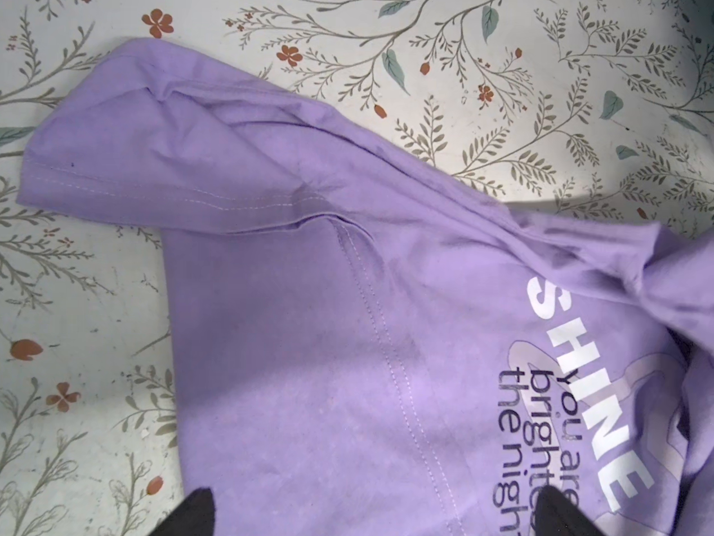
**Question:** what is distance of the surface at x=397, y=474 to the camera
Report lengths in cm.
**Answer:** 19.8 centimetres

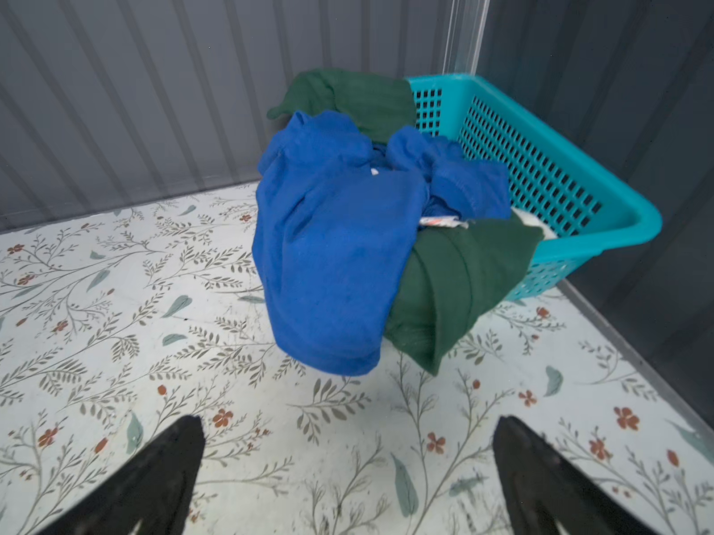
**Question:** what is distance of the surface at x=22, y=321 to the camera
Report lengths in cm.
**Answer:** 30.9 centimetres

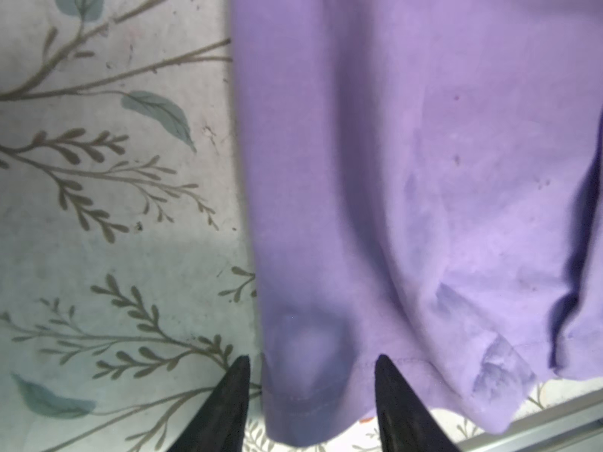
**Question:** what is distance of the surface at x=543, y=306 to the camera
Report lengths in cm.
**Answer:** 11.6 centimetres

